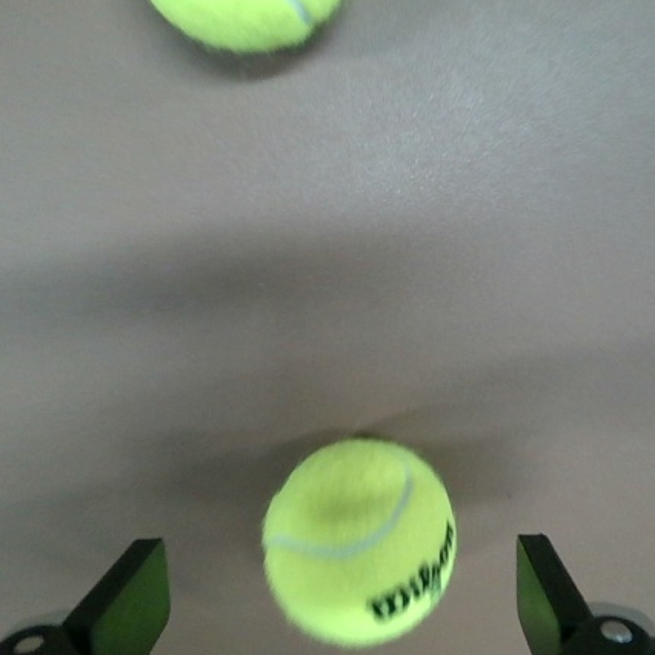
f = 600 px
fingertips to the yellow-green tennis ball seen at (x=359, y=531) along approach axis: 1.1 in.
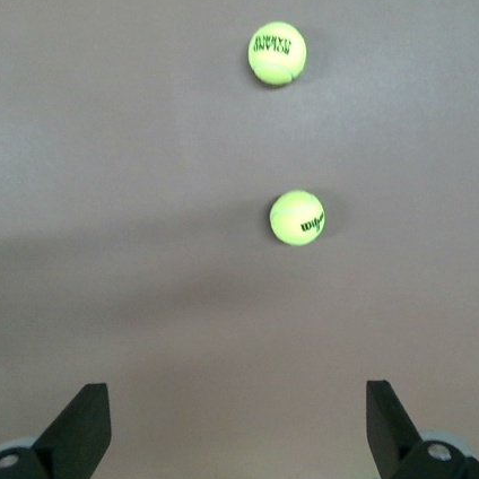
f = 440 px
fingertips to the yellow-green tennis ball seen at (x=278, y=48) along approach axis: 13.7 in.
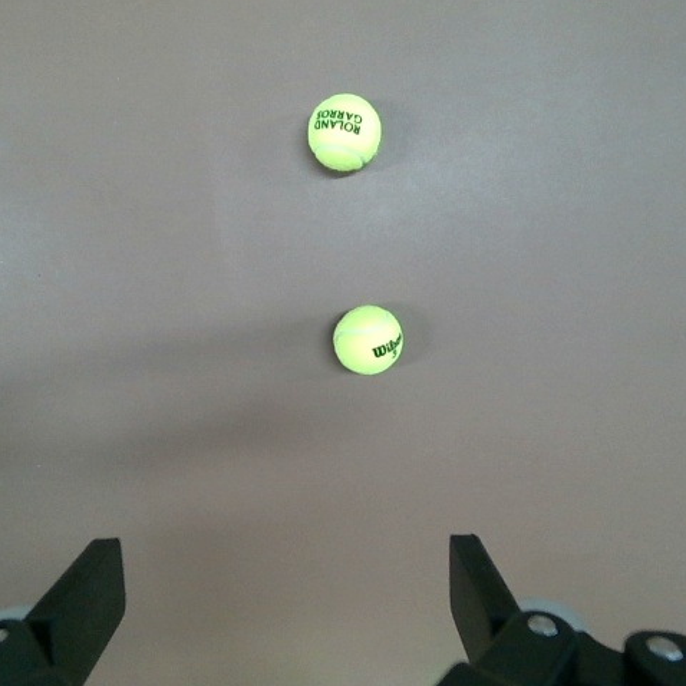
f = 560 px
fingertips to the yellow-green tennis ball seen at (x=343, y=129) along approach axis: 13.8 in.
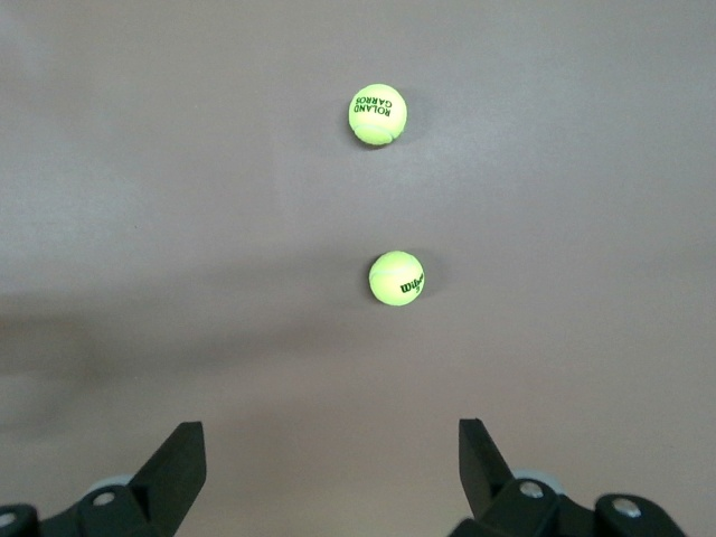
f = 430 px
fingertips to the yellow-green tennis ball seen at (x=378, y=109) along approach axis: 13.4 in.
